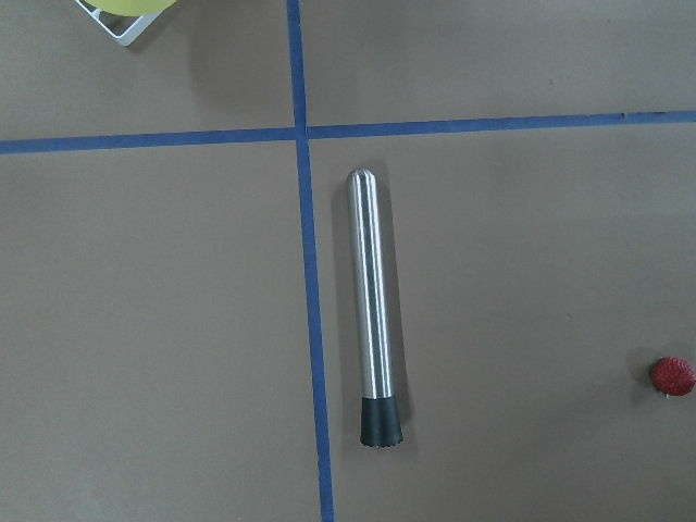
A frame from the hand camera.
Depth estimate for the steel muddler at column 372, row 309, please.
15.1 in
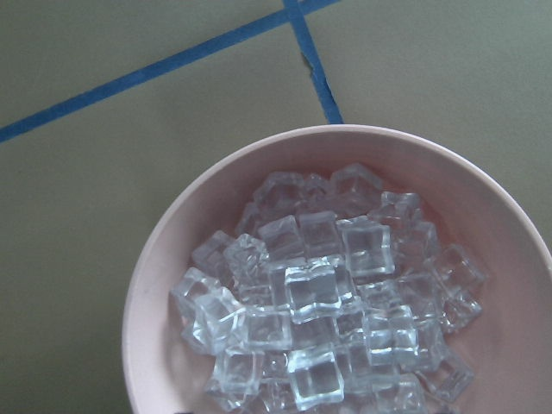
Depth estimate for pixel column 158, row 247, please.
7.6 in
